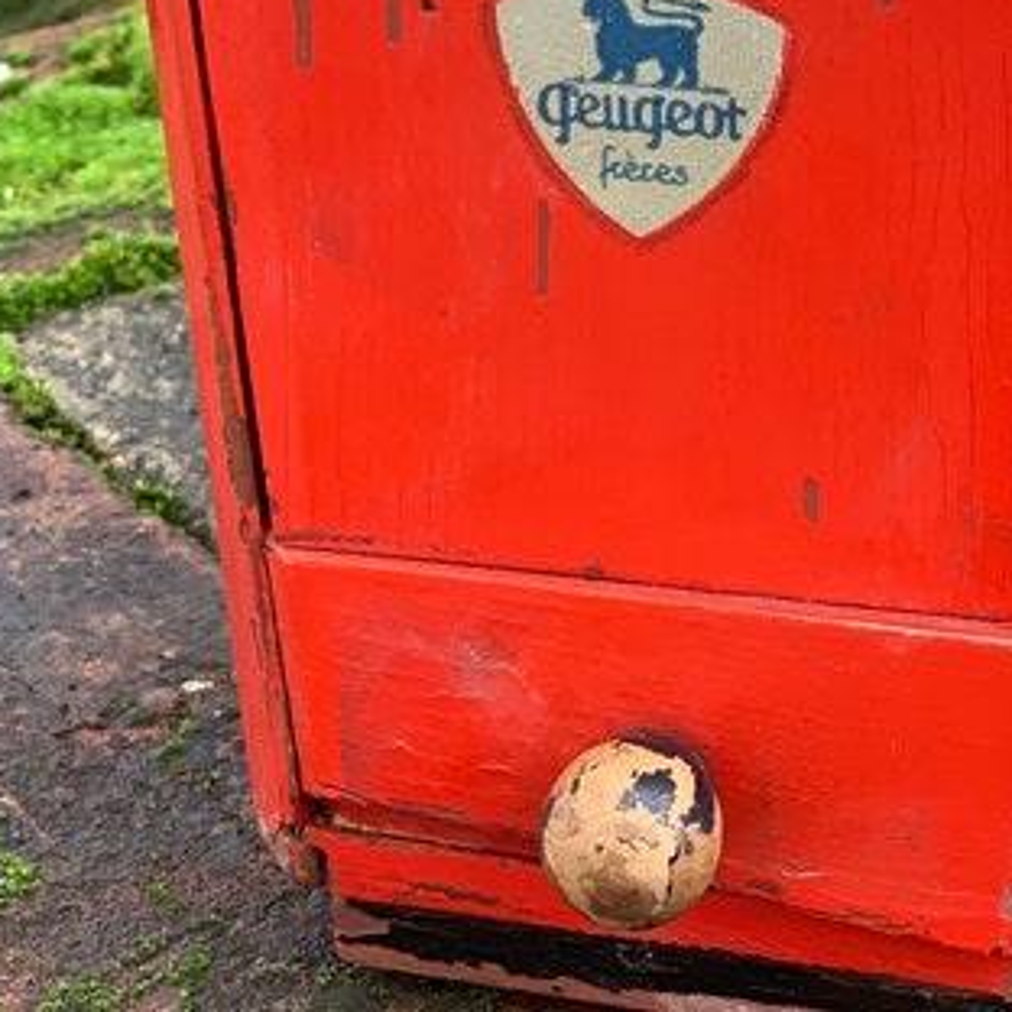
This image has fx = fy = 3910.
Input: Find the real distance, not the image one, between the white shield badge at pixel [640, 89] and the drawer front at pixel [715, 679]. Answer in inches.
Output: roughly 2.9 inches
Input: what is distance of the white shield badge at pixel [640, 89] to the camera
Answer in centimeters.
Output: roughly 41.7 centimeters
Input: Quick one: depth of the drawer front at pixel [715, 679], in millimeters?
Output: roughly 446 millimeters
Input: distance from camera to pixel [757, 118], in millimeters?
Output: roughly 416 millimeters
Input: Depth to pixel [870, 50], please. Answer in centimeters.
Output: roughly 41.0 centimeters
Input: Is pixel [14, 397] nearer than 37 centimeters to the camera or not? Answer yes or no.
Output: no
